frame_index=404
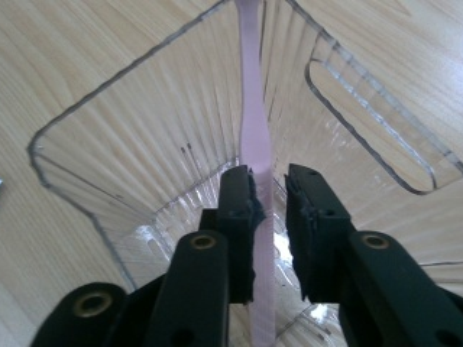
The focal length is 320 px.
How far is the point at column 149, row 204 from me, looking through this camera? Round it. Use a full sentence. From the lens, the point at column 149, row 204 is about 19 cm away.
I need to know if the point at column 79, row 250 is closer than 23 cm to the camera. Yes.
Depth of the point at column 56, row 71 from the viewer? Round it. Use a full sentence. The point at column 56, row 71 is at a depth of 23 cm.
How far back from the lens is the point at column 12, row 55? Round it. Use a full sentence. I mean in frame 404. The camera is separated from the point at column 12, row 55 by 24 cm.
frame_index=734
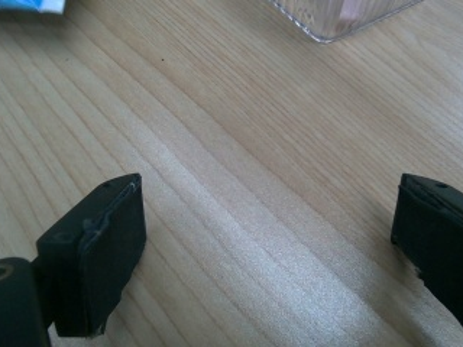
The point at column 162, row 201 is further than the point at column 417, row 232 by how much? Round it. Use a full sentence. With the point at column 417, row 232 set to zero depth, the point at column 162, row 201 sits at 3 cm.
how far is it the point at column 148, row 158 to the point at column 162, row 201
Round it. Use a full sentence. Between the point at column 148, row 158 and the point at column 162, row 201, the distance is 2 cm.
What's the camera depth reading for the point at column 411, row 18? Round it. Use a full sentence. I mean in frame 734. The depth of the point at column 411, row 18 is 15 cm.
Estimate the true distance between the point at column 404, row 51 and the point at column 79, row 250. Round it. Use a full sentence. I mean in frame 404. From the point at column 404, row 51 to the point at column 79, row 250 it is 26 cm.
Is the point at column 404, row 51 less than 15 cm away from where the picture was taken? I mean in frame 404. No.
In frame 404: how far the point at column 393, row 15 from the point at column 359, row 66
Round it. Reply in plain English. Straight-line distance, the point at column 393, row 15 to the point at column 359, row 66: 6 cm.
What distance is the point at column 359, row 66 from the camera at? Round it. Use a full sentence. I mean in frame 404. The range from the camera to the point at column 359, row 66 is 22 cm.
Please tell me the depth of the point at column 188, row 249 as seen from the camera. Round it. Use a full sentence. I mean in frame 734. The distance between the lens and the point at column 188, row 249 is 10 cm.
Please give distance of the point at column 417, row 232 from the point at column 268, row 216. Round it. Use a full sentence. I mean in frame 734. In the real scene, the point at column 417, row 232 and the point at column 268, row 216 are separated by 4 cm, point to point.
